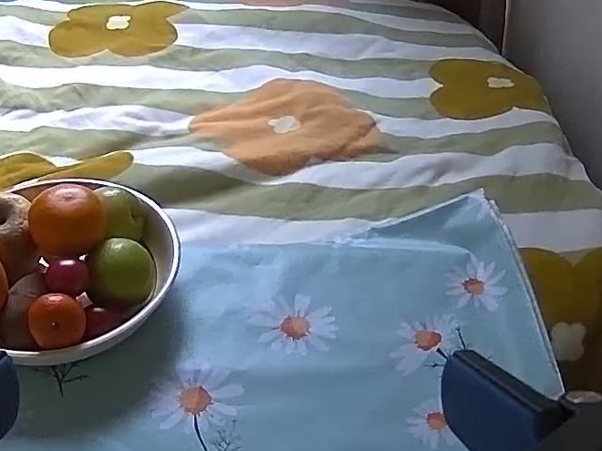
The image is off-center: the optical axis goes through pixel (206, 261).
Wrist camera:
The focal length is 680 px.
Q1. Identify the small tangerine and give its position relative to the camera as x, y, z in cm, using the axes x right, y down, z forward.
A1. (-11.0, 8.1, 43.2)

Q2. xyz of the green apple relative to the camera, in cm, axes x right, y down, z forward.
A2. (-7.2, 5.3, 47.2)

